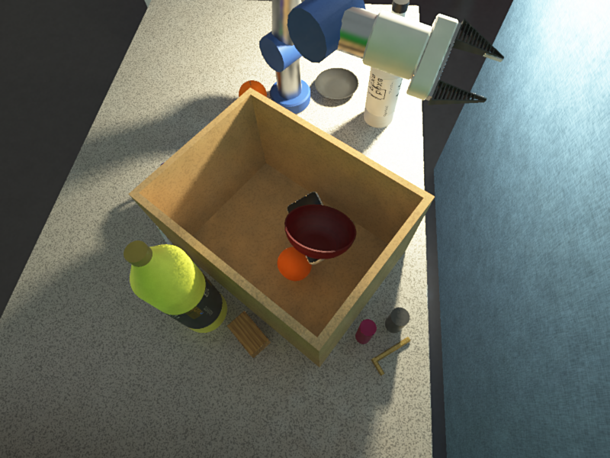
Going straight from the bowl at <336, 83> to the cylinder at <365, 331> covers 68.1cm.
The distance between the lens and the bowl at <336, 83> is 99.6cm.
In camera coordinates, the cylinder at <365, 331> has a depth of 62.3cm.
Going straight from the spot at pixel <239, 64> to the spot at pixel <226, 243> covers 56.1cm.
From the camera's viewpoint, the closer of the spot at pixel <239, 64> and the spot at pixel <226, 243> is the spot at pixel <226, 243>.
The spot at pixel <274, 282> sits 75.6cm from the camera.
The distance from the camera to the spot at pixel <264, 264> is 77.4cm.
